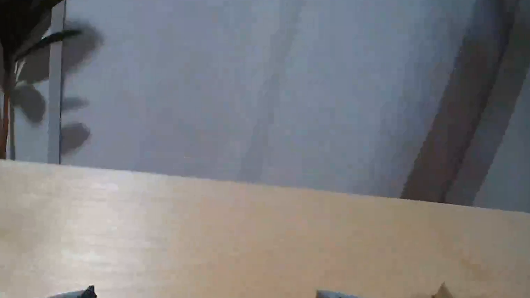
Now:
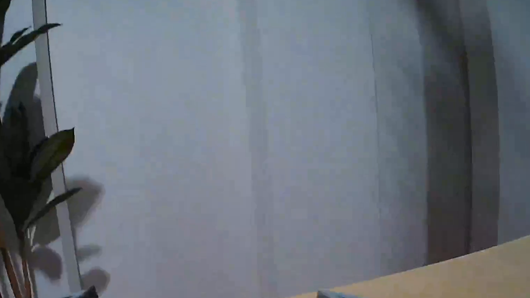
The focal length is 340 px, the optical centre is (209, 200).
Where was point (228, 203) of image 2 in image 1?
[229, 93]
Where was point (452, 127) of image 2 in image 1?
[470, 92]
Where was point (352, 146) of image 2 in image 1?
[372, 73]
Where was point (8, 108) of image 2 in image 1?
out of view
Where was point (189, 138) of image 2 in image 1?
[209, 9]
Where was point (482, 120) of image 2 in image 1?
[501, 97]
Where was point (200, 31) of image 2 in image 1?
out of view
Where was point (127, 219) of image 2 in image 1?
[121, 79]
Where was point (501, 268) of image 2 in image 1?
[489, 229]
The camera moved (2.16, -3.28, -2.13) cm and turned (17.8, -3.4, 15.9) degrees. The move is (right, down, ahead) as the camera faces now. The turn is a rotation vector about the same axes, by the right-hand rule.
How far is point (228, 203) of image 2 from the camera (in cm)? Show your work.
Same point in image 1: (229, 93)
Lens distortion: small
Without the rotation = (229, 93) rotated by (-17.8, 3.4, -15.9) degrees = (233, 197)
Disparity in y = 197 - 203 = -6 px, too small to triangulate
Estimated depth ≈ 149.3 cm
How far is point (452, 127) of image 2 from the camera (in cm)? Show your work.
Same point in image 1: (470, 92)
Lens distortion: too large to triangulate
Estimated depth ≈ 170.4 cm
